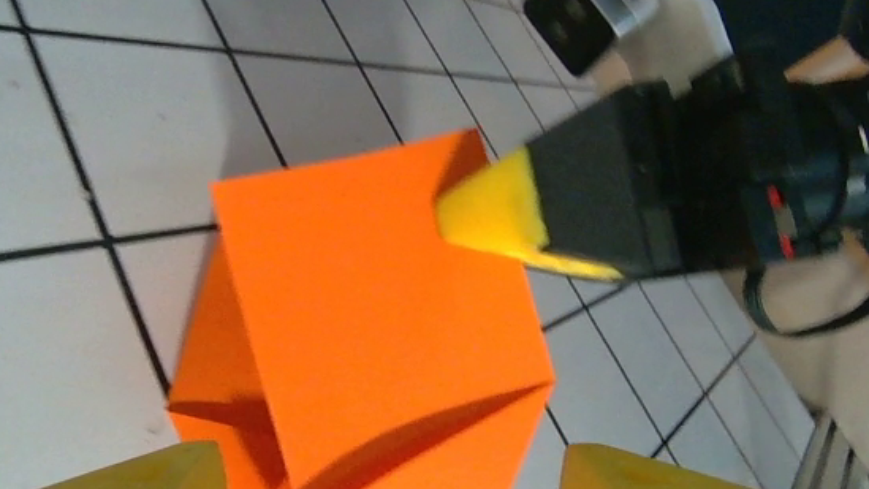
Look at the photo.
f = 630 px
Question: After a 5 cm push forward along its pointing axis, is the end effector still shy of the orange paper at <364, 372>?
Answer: yep

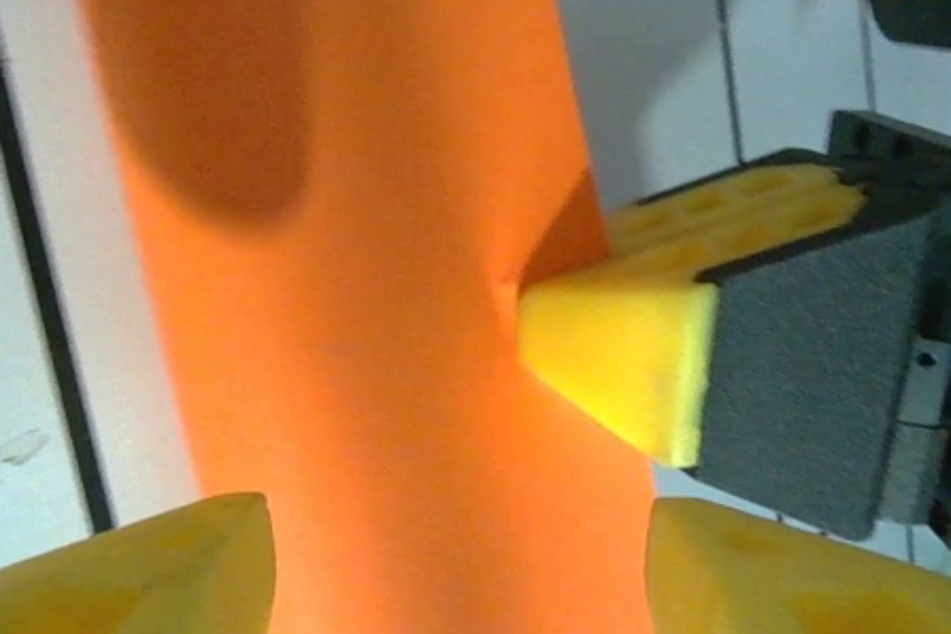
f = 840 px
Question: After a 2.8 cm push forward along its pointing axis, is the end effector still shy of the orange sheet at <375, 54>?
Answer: yep

